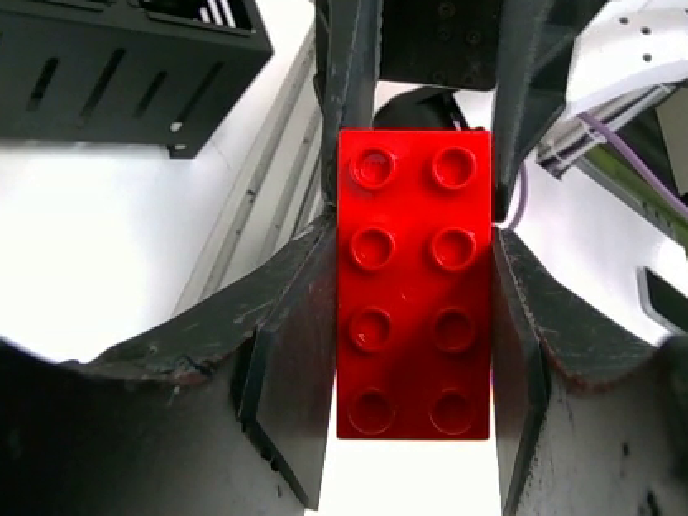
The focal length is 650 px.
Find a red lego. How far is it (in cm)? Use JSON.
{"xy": [414, 285], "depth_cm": 13.1}
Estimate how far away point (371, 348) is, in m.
0.129
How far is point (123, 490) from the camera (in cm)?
5.0
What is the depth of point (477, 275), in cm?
13.2
